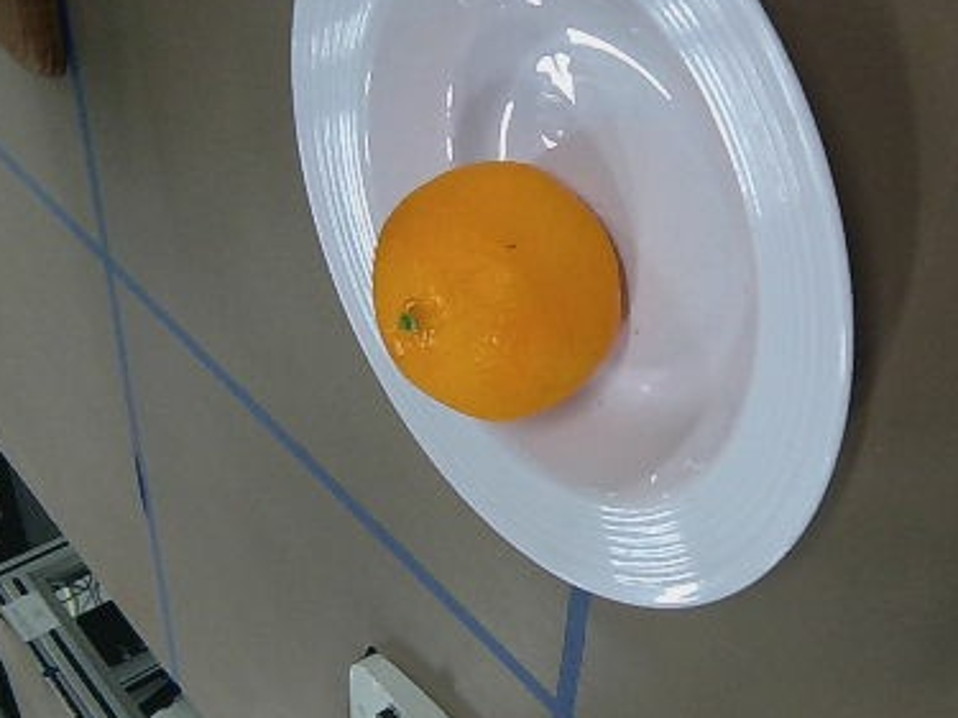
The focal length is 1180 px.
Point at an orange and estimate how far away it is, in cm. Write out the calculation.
Pixel: (499, 267)
Edge pixels: (405, 199), (586, 380)
Size in the image = sqrt((586 - 405)**2 + (380 - 199)**2) = 256 px
True size ~ 7.1 cm
Distance from the camera = focal length * true size / size in the image = 1180 * 7.1 / 256 = 32.7 cm
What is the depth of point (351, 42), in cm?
35.1
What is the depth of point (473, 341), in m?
0.316
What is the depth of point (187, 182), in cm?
55.9
